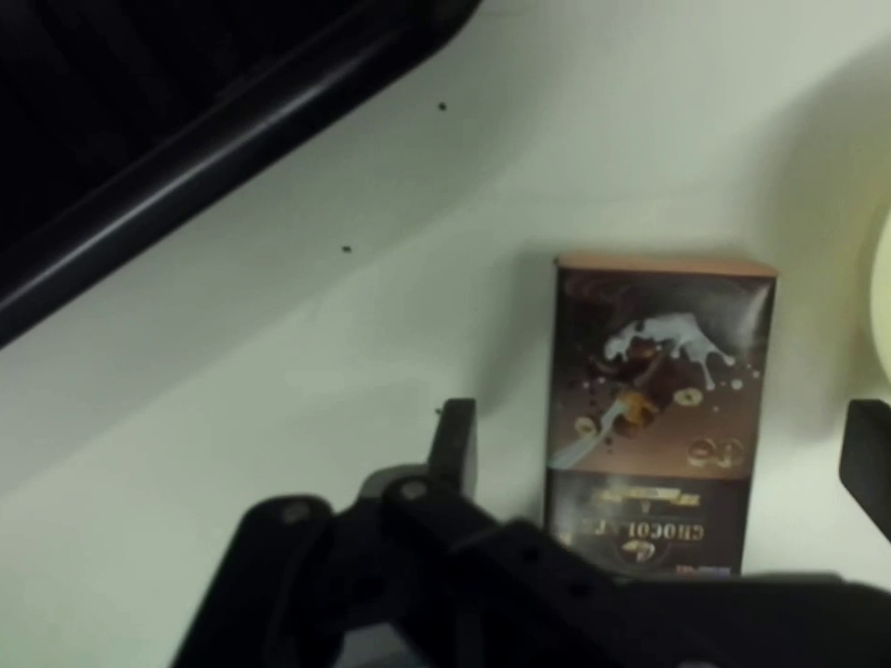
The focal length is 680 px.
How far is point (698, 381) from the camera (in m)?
0.144
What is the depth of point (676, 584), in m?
0.096
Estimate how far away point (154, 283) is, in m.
0.168
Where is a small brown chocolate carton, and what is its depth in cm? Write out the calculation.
Pixel: (660, 318)
Edge pixels: (548, 410), (758, 422)
Size in the image = √((758 − 548)² + (422 − 410)²) = 210 px
Physical size ≈ 4.5 cm
Depth = focal length × physical size ÷ size in the image = 680 × 4.5 ÷ 210 = 14.6 cm
